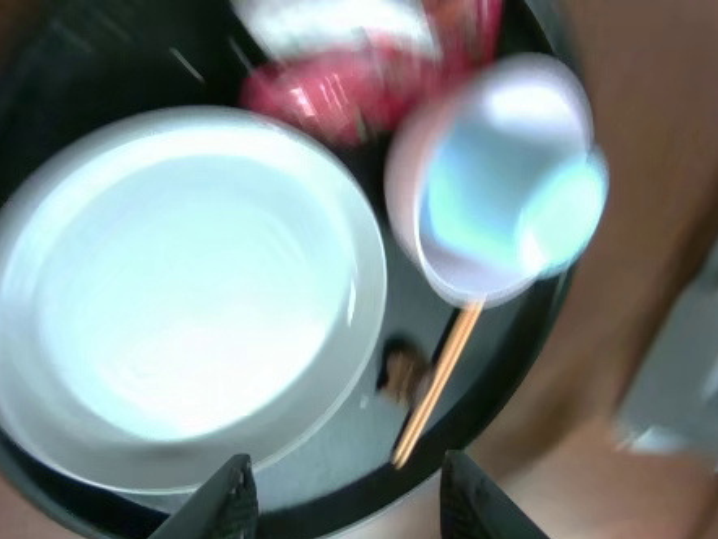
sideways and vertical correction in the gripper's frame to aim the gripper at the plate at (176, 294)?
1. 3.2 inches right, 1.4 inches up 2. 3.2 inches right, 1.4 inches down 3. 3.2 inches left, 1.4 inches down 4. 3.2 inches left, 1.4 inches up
3.
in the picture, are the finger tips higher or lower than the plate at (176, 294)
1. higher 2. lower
2.
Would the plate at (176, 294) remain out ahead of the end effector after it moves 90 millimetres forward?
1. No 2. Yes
2.
